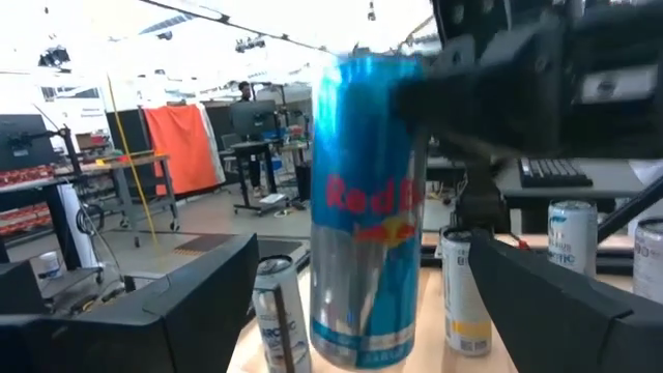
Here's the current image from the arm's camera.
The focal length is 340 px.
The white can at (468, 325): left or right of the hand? right
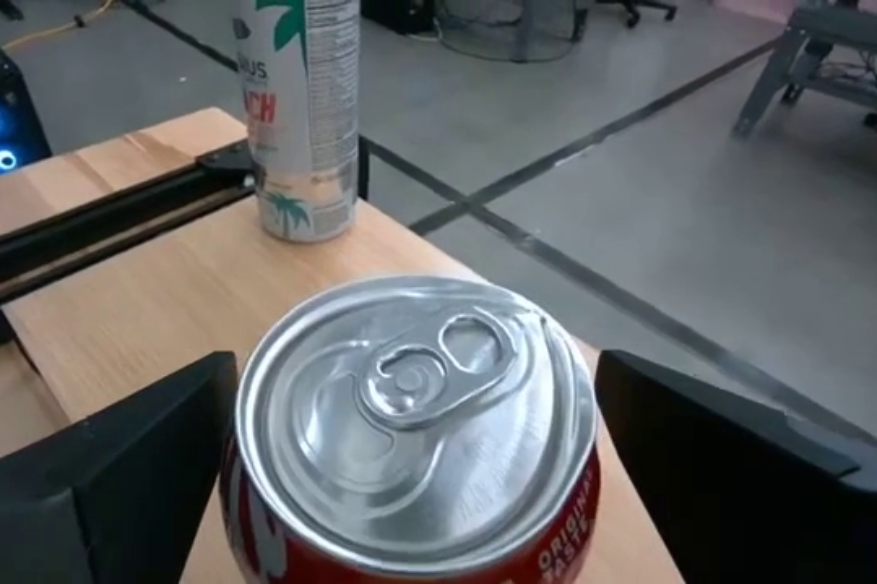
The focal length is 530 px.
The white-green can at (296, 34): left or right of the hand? left
